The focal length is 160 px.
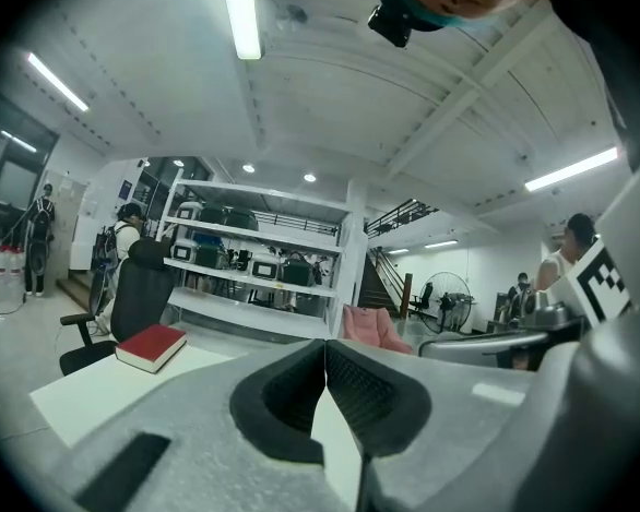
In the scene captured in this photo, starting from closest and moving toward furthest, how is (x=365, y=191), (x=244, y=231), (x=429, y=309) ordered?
(x=244, y=231) → (x=365, y=191) → (x=429, y=309)

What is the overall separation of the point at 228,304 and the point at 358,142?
2623mm

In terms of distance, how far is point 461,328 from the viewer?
3.11m

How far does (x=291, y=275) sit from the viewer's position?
5.140ft

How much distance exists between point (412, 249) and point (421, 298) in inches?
78.42

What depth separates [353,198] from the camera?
219.9 cm

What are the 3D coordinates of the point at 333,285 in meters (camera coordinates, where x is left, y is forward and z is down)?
(-0.160, 1.915, 0.348)

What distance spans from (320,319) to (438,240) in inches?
185.99

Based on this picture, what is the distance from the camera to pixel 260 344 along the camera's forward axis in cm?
187.8

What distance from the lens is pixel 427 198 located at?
7.896 feet

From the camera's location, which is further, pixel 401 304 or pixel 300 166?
pixel 401 304

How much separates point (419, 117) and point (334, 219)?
1548 millimetres

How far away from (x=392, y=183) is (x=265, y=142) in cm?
200.9

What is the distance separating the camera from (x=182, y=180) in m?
1.39

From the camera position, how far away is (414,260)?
18.303 feet

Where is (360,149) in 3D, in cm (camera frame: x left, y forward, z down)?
(-56.8, 205.7, -151.5)

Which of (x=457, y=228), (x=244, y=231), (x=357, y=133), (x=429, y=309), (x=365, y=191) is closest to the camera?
(x=244, y=231)

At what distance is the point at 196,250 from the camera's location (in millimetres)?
1541

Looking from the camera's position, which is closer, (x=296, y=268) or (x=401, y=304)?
(x=296, y=268)

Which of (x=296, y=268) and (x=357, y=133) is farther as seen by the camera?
(x=357, y=133)

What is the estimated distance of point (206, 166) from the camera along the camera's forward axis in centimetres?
603.9

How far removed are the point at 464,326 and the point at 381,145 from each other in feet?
14.45

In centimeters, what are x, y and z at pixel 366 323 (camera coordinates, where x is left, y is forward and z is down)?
(-55.3, 184.0, 81.1)
